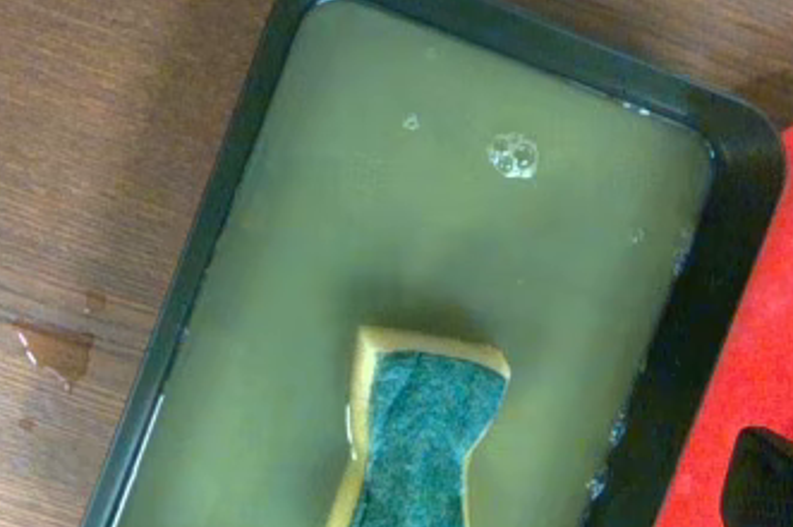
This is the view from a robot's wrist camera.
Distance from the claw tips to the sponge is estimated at 185 mm.
